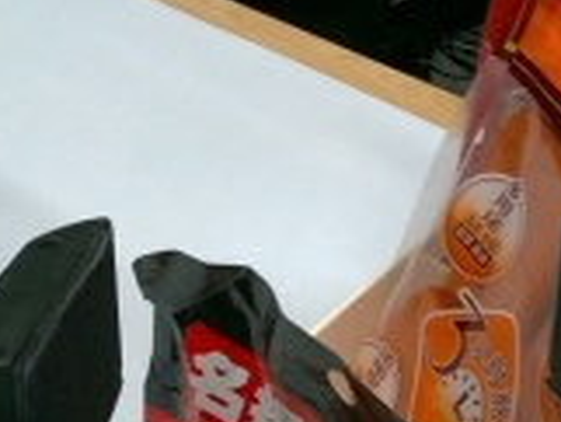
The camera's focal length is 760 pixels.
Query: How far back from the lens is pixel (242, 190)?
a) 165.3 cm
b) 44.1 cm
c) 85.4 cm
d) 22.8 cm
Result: b
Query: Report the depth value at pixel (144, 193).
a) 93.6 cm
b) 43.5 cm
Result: b
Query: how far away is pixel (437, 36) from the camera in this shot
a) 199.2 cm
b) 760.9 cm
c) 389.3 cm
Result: a
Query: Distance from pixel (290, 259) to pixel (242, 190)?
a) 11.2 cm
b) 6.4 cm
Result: b
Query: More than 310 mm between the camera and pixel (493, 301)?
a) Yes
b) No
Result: b
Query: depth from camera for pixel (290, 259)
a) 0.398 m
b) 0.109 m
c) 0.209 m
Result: a
